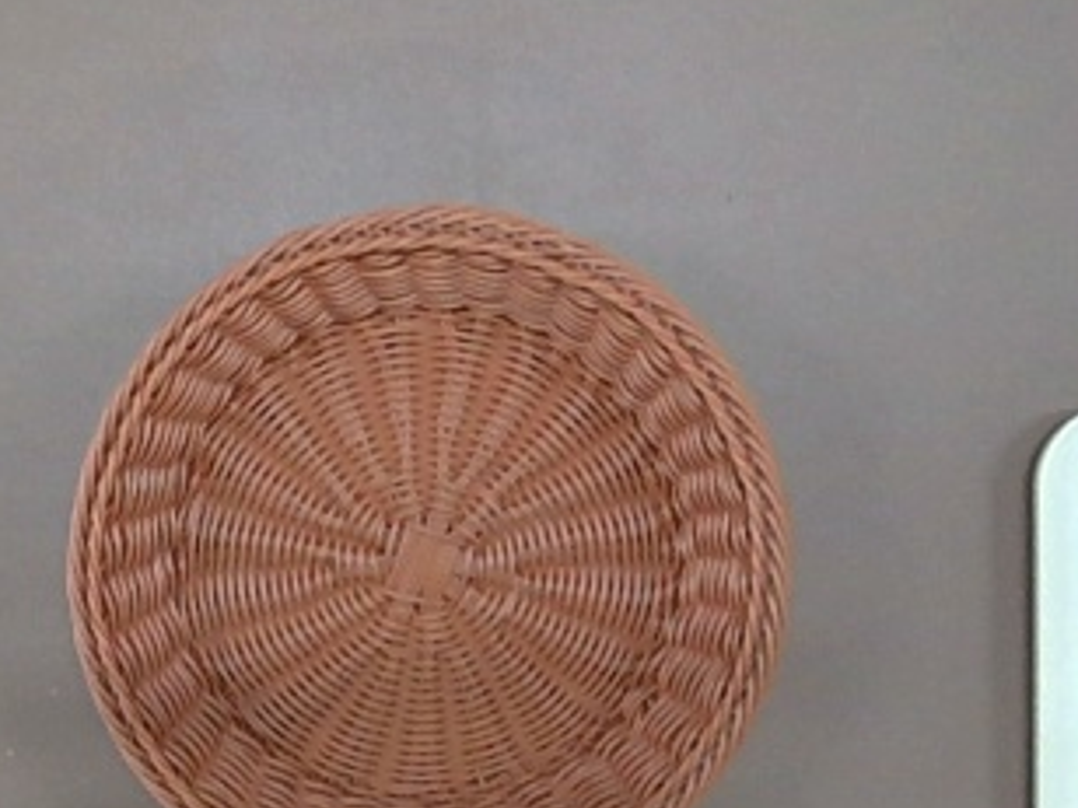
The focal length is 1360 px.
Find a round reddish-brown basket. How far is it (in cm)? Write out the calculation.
Position in the image: (428, 575)
Edges: (71, 561), (785, 561)
Apparent span = 785 − 71 = 714 px
Real span ≈ 28.8 cm
Distance = focal length × real span ÷ apparent span = 1360 × 28.8 ÷ 714 = 54.9 cm
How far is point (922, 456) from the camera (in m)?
0.594
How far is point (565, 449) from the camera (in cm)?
58.4
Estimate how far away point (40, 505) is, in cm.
60.9
